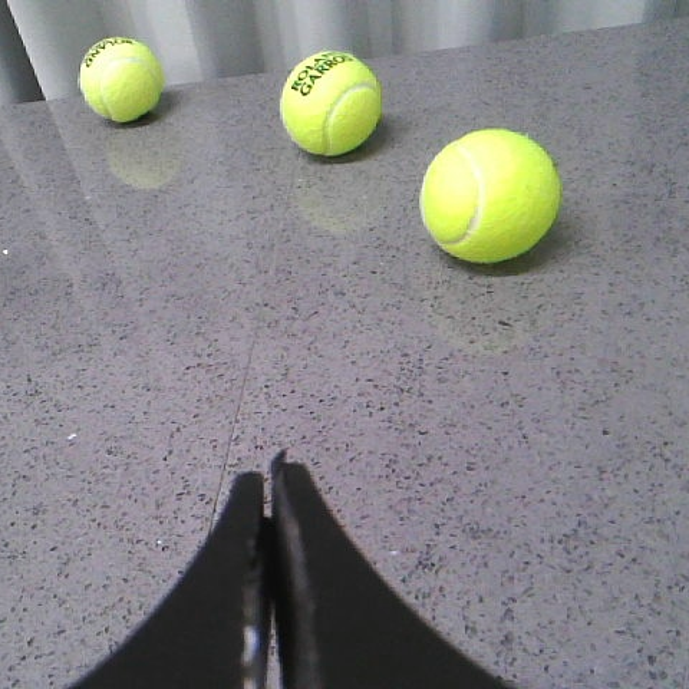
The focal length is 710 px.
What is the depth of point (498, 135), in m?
0.346
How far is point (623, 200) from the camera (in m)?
0.394
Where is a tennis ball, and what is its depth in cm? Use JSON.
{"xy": [491, 185], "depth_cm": 33.4}
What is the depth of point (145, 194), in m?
0.503
